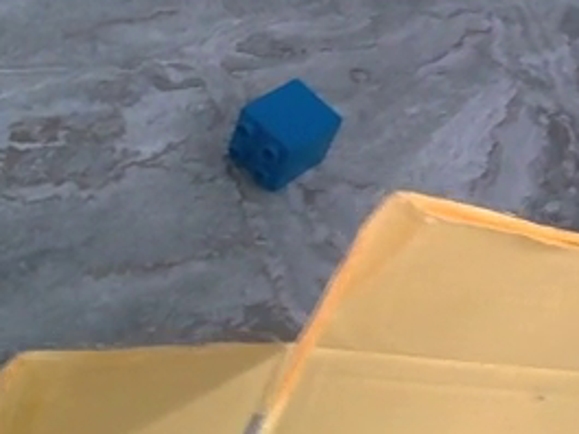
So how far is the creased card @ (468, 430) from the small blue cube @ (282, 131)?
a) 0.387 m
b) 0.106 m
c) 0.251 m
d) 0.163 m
c) 0.251 m
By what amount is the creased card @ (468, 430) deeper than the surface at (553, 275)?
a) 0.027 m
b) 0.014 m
a) 0.027 m
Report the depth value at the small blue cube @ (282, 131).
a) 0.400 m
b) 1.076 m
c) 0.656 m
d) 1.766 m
a) 0.400 m
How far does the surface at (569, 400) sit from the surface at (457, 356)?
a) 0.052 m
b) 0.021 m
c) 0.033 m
c) 0.033 m
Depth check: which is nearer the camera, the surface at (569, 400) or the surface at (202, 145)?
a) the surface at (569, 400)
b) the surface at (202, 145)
a) the surface at (569, 400)
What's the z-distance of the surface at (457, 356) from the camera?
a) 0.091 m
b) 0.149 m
b) 0.149 m
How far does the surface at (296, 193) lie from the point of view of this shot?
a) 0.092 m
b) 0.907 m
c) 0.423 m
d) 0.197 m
c) 0.423 m
